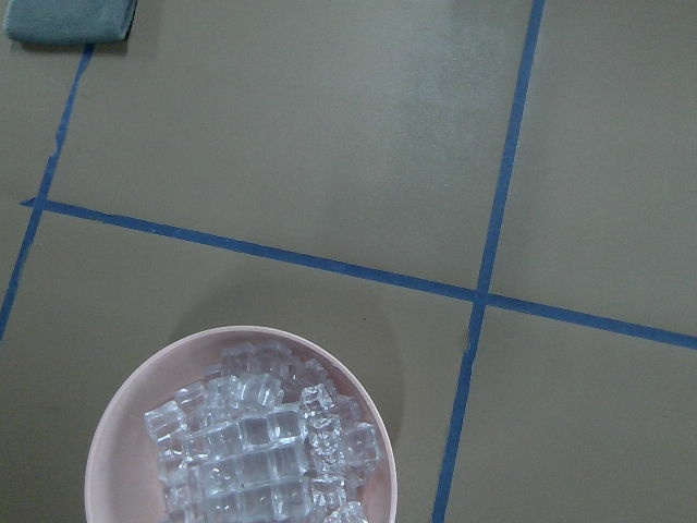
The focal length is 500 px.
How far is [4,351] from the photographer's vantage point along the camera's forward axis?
0.444 m

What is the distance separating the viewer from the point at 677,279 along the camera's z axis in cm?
40.8

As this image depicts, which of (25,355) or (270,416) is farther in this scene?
(25,355)

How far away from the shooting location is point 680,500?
0.384 meters

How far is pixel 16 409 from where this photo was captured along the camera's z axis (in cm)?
43.6

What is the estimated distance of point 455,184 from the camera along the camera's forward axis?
434mm

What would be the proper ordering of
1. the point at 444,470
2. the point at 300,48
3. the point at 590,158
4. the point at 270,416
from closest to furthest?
the point at 270,416, the point at 444,470, the point at 590,158, the point at 300,48

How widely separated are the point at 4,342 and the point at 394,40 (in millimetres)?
441

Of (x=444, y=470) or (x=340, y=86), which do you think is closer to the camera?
(x=444, y=470)

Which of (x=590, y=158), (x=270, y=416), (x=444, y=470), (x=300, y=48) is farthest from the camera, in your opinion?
(x=300, y=48)

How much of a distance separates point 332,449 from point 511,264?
0.207 meters

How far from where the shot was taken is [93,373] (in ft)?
1.426

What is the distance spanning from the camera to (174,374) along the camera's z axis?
36.7 cm

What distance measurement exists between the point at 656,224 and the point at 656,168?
4.9 cm

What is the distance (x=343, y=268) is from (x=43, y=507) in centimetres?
32.3

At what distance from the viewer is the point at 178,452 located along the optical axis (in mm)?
374

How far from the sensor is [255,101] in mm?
460

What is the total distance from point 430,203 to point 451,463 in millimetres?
214

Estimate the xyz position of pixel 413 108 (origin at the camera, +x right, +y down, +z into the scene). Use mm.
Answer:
(56, -134, 447)

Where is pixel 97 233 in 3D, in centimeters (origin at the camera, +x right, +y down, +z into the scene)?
(-22.7, -2.4, 45.3)

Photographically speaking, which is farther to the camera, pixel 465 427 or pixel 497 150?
pixel 497 150

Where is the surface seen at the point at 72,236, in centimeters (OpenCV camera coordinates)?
(-25.0, -2.1, 45.4)

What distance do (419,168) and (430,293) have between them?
109 mm
